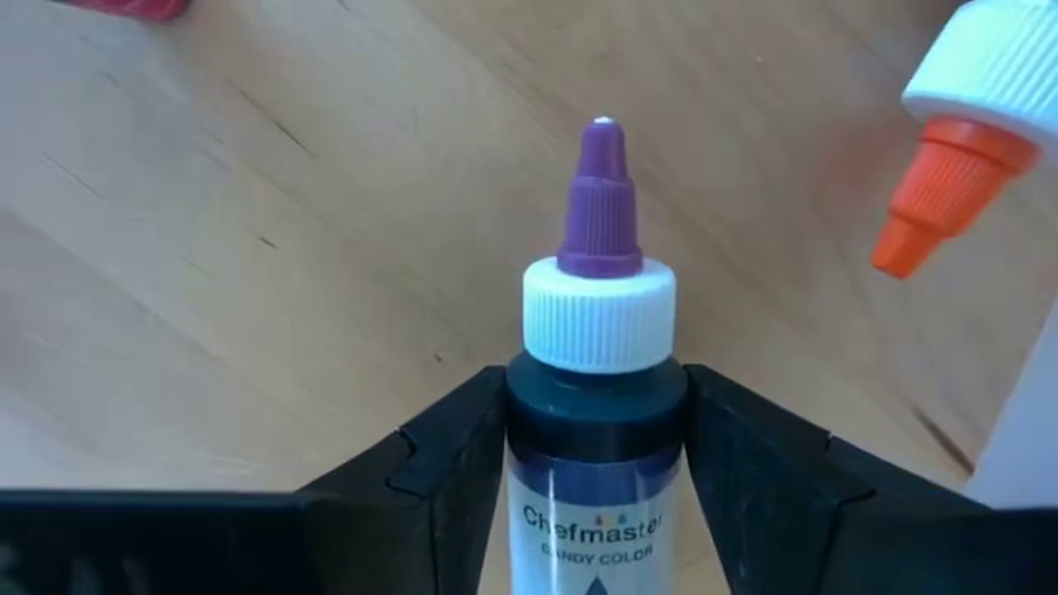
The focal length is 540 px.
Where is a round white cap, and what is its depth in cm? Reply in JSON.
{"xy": [597, 321], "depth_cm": 8.6}
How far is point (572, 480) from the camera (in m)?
0.089
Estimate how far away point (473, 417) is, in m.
0.083
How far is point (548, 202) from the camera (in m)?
0.106
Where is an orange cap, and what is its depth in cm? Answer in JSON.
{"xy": [976, 156], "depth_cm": 7.6}
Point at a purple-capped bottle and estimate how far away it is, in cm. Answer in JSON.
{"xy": [597, 379], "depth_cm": 9.0}
